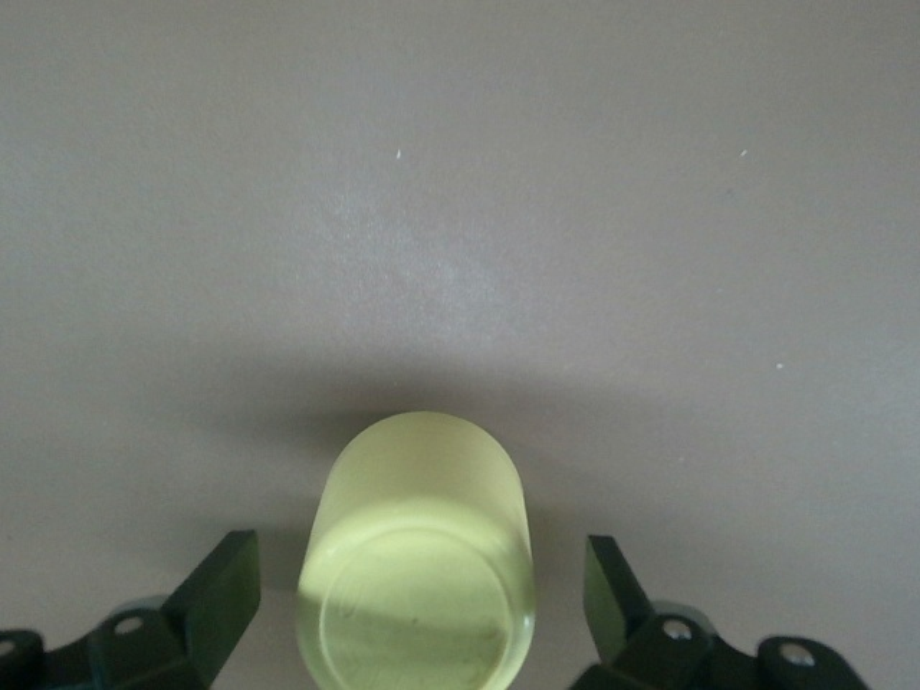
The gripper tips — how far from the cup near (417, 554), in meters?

about 0.041 m

